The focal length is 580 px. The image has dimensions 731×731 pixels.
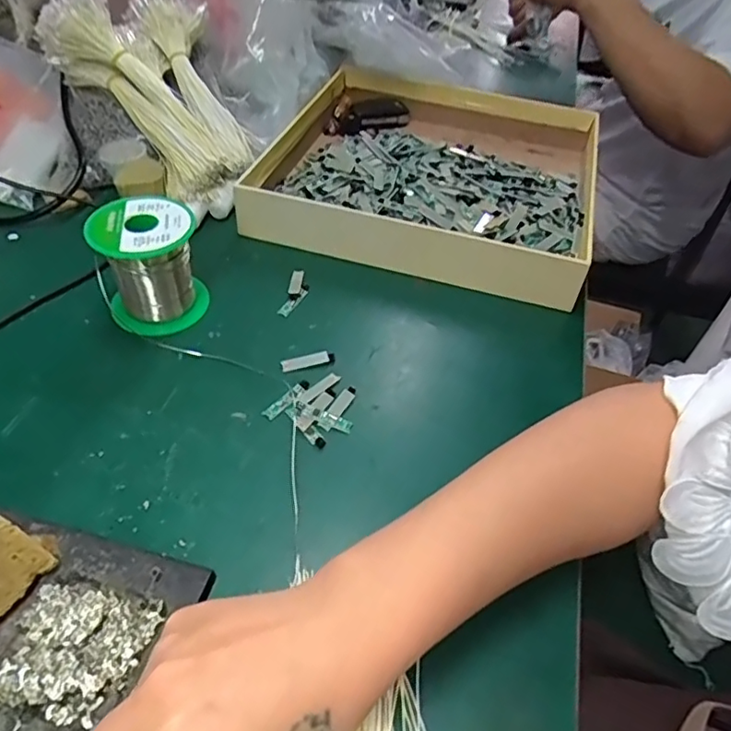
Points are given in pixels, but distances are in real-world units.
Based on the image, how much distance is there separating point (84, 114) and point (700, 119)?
57.7cm

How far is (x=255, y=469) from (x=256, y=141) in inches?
11.78

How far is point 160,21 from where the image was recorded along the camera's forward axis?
49.8 centimetres

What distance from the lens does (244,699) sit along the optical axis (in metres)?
0.20

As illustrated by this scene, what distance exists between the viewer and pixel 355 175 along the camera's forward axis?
1.614 feet

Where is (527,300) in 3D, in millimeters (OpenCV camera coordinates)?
(124, -49, 447)

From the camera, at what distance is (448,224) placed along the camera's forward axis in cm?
46.6

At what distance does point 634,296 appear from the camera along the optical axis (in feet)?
3.46

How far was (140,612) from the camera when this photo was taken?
0.891 feet

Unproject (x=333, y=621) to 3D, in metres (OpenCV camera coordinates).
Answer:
(-0.012, 0.098, 0.223)

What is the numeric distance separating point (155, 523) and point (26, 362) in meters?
0.15

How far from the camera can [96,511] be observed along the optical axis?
31.2 cm

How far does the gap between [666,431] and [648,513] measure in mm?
41

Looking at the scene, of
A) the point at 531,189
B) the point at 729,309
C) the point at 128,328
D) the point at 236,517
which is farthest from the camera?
the point at 729,309

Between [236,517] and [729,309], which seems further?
[729,309]

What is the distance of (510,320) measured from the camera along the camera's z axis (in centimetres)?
44.5

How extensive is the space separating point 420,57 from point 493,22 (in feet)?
1.06

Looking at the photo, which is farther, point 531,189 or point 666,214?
point 666,214

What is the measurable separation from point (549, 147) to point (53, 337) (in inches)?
19.37

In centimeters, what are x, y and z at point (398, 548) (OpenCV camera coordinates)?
(1.4, 7.8, 25.0)

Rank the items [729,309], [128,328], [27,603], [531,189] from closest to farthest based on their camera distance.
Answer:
[27,603] < [128,328] < [531,189] < [729,309]

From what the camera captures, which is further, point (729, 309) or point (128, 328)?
point (729, 309)

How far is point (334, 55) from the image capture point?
2.007 ft
